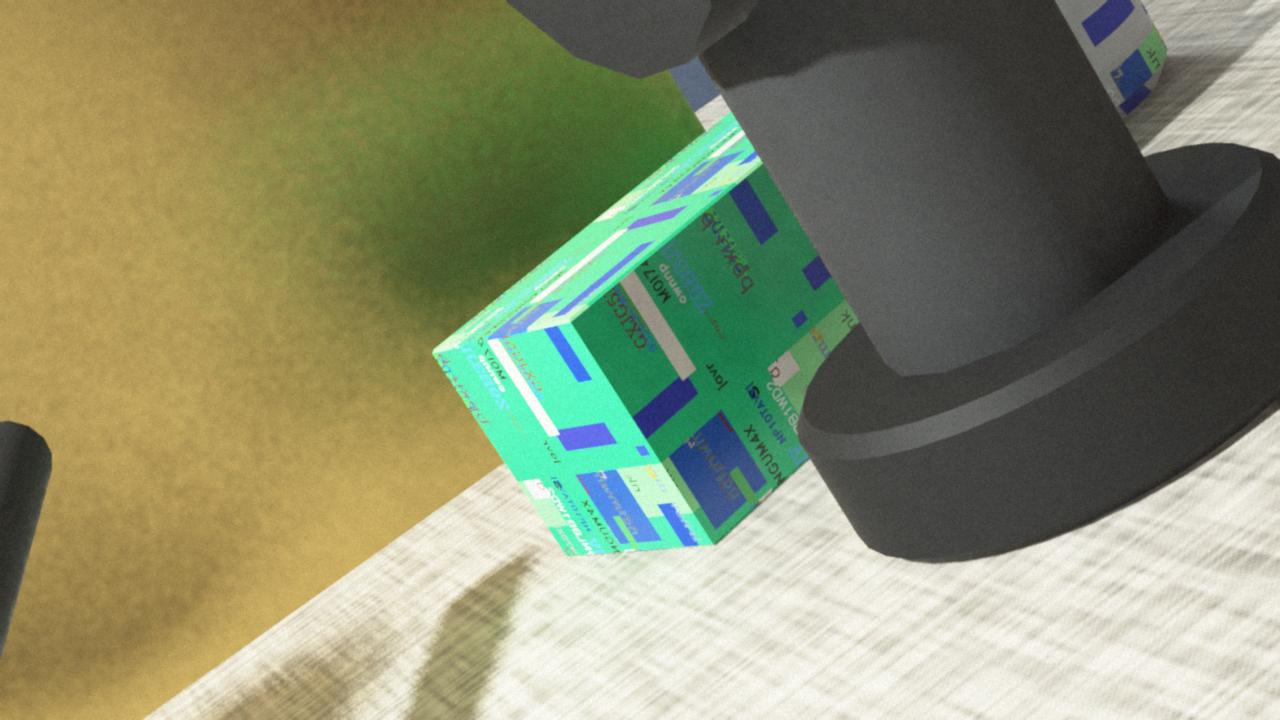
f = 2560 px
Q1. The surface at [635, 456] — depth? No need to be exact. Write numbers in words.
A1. twenty-six inches

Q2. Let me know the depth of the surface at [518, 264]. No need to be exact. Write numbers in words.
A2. thirty-three inches

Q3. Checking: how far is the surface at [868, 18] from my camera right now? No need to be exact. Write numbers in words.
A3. twenty-one inches

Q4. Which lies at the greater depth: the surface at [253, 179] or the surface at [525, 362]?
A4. the surface at [253, 179]

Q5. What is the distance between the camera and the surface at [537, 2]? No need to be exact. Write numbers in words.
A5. twenty-two inches

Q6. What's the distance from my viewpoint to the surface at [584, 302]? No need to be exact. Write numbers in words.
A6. twenty-five inches

